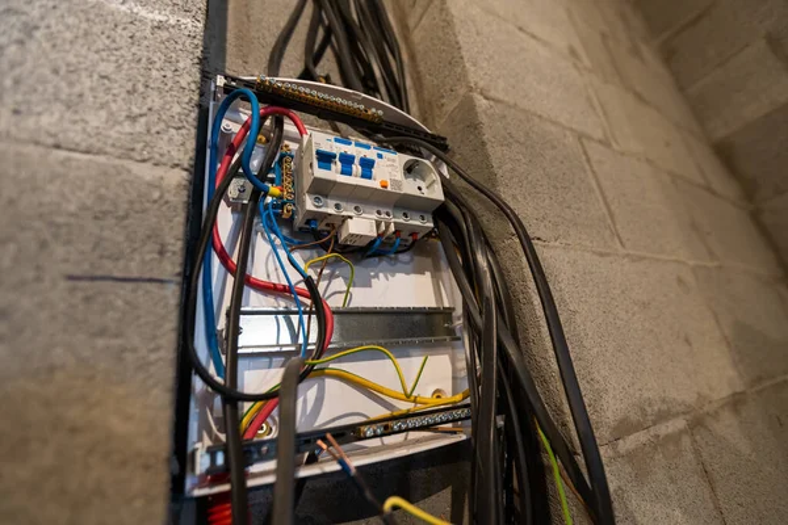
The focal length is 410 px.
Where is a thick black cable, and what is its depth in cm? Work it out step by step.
Pixel: (553, 331)
Edges: (419, 139), (613, 520)
Size in pixels = sqrt((613 - 419)^2 + (520 - 139)^2) = 428 px
Real size ≈ 37.8 cm
Distance from the camera = focal length * real size / size in pixels = 410 * 37.8 / 428 = 36.2 cm
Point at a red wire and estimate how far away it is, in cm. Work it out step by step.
Pixel: (255, 280)
Edges: (252, 437), (260, 109)
Size in pixels = sqrt((260 - 252)^2 + (437 - 109)^2) = 328 px
Real size ≈ 31.1 cm
Distance from the camera = focal length * real size / size in pixels = 410 * 31.1 / 328 = 38.9 cm
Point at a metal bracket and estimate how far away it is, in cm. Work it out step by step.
Pixel: (346, 328)
Edges: (240, 331), (451, 323)
Size in pixels = sqrt((451 - 240)^2 + (331 - 323)^2) = 211 px
Real size ≈ 22.7 cm
Distance from the camera = focal length * real size / size in pixels = 410 * 22.7 / 211 = 44.1 cm
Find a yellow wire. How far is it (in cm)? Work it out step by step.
Pixel: (372, 387)
Edges: (246, 414), (469, 393)
Size in pixels = sqrt((469 - 246)^2 + (414 - 393)^2) = 224 px
Real size ≈ 23.6 cm
Distance from the camera = focal length * real size / size in pixels = 410 * 23.6 / 224 = 43.2 cm
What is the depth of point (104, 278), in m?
0.264
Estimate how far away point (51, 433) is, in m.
0.232
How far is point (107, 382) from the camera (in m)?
0.249
